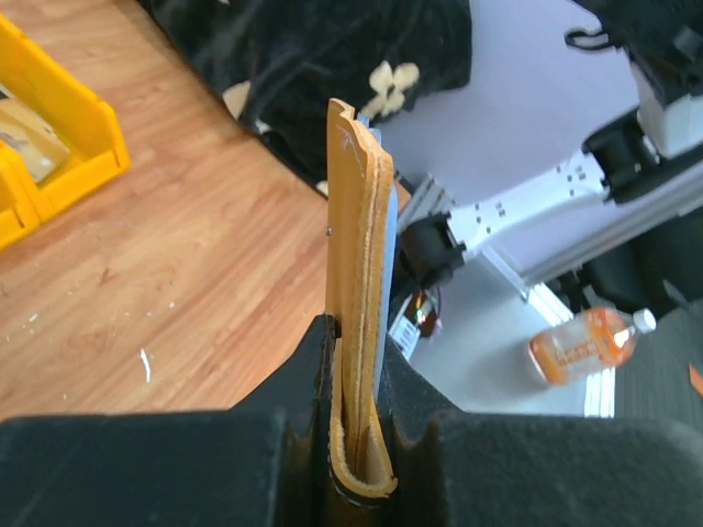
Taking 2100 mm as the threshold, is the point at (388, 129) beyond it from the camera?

Nope

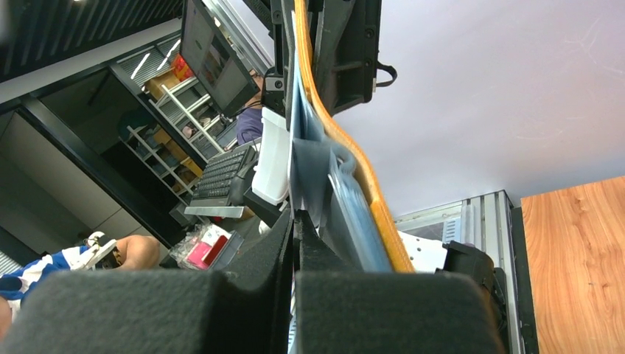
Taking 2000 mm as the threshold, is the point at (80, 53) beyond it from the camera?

Yep

